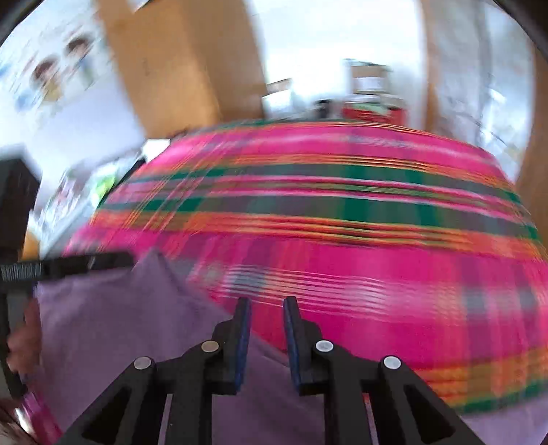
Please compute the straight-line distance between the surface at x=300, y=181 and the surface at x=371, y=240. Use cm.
Looks like 11.8 centimeters.

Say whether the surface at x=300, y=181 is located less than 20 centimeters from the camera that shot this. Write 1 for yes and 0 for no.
0

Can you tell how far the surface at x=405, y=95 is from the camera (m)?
Estimated at 0.915 meters.

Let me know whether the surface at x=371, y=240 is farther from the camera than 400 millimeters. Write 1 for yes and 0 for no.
0

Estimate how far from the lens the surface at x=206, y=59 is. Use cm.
About 87.7 centimeters.

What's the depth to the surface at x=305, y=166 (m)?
The depth is 0.293 meters.

